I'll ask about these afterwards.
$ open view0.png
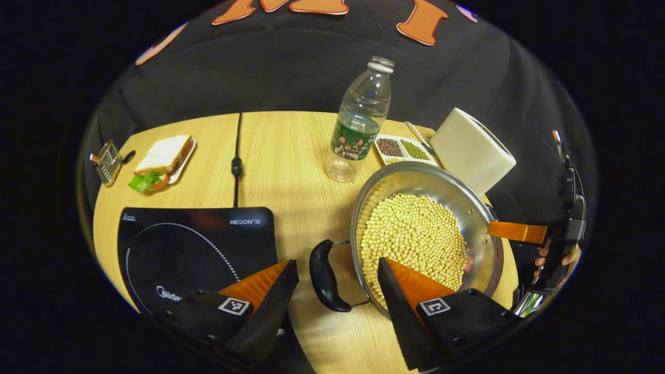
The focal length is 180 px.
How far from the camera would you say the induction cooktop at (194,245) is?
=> Roughly 5.1 inches
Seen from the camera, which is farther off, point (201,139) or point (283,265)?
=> Point (201,139)
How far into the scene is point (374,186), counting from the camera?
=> Roughly 7.7 inches
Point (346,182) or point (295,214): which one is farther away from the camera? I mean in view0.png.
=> Point (346,182)
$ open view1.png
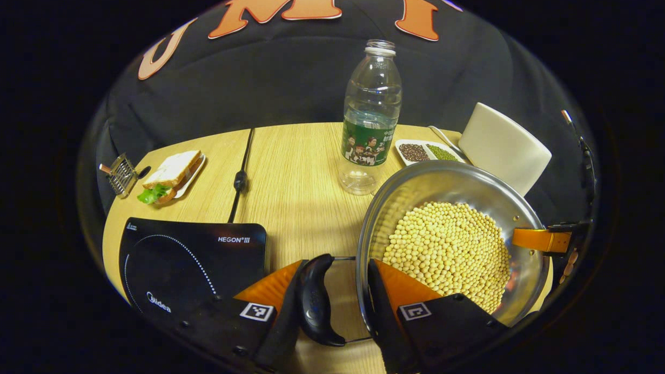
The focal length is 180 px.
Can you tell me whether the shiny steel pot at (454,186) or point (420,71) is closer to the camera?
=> The shiny steel pot at (454,186)
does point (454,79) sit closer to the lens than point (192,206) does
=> No
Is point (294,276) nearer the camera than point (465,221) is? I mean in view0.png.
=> Yes
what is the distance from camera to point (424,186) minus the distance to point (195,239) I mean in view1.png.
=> Roughly 1.9 inches
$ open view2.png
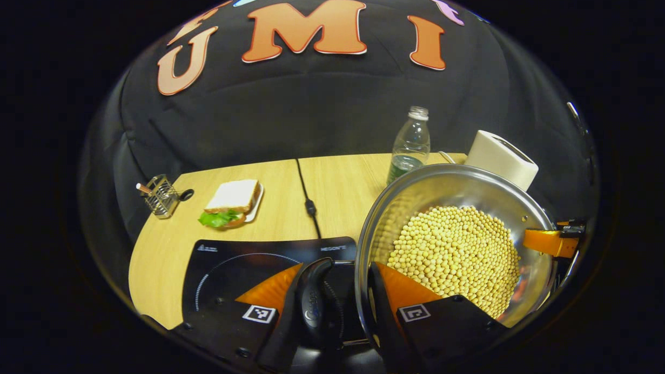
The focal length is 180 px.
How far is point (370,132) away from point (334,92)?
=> Roughly 5.9 inches
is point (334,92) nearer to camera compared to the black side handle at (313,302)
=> No
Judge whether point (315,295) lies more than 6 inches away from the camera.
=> No
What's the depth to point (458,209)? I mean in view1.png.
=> Roughly 7.5 inches
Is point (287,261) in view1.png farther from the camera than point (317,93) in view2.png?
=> No
